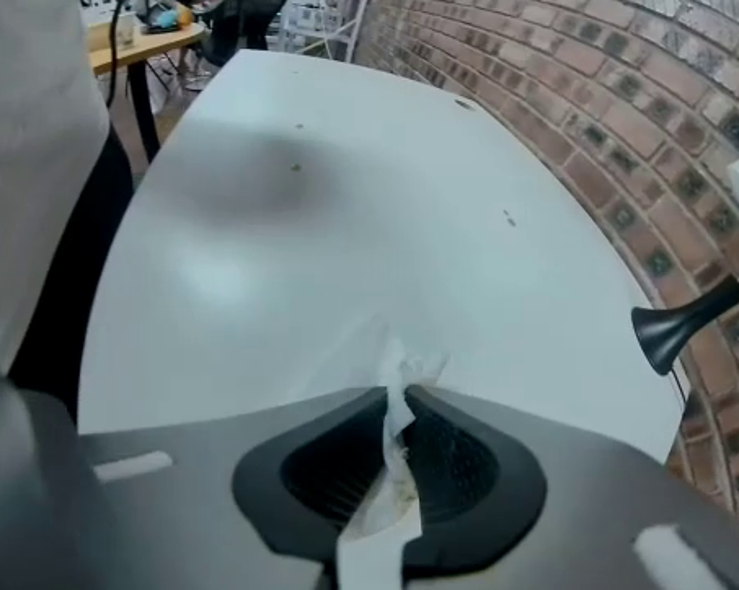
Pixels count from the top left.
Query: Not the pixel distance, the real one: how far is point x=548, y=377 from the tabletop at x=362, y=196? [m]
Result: 0.194
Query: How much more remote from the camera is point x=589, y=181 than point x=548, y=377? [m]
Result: 0.171
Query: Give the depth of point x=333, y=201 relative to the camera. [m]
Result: 0.175
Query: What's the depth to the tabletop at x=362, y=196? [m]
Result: 0.186
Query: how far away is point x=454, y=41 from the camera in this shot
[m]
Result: 0.535
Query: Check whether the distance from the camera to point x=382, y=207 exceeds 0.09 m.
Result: yes
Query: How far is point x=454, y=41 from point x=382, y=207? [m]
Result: 0.876
